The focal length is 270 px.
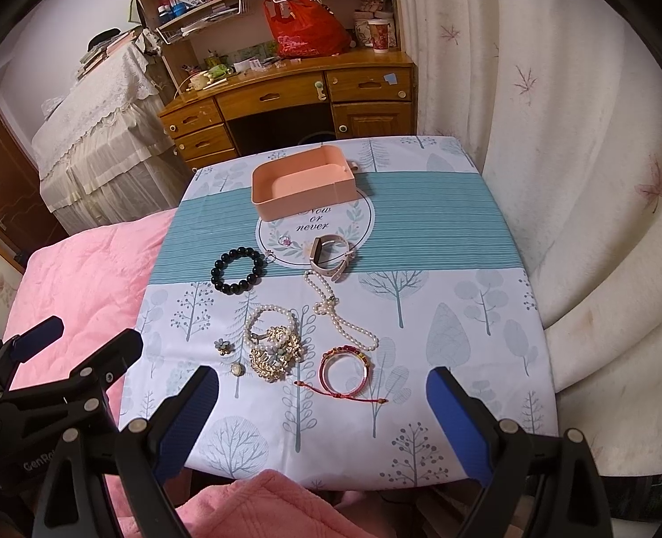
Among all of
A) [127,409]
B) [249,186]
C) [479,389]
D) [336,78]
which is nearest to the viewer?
[479,389]

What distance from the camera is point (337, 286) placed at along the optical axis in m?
0.378

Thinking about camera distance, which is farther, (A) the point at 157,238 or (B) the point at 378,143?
(A) the point at 157,238

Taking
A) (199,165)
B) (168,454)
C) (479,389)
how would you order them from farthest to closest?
(199,165), (479,389), (168,454)

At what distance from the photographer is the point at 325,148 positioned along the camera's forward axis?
1.659ft

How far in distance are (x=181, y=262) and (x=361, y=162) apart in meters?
0.408

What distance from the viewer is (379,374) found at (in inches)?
11.93

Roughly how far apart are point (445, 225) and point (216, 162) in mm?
1267

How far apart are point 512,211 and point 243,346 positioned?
483mm

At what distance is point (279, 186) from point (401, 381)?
0.416 metres

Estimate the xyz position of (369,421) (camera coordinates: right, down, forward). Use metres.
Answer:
(0.046, 0.173, 0.274)

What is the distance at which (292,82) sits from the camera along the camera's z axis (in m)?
0.910

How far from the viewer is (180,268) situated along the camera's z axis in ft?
1.480

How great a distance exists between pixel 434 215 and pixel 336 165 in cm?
22.5

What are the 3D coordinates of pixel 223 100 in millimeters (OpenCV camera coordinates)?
(-463, -760, 973)

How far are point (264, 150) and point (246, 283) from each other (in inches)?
51.97

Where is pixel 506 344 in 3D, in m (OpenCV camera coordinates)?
(0.230, 0.093, 0.292)

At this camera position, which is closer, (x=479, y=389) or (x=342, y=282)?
(x=479, y=389)

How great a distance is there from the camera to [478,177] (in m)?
0.466

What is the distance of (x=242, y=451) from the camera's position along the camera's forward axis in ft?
0.879

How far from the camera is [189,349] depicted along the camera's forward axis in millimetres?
358

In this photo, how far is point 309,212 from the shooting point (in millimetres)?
467

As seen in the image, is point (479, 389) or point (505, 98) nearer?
point (479, 389)
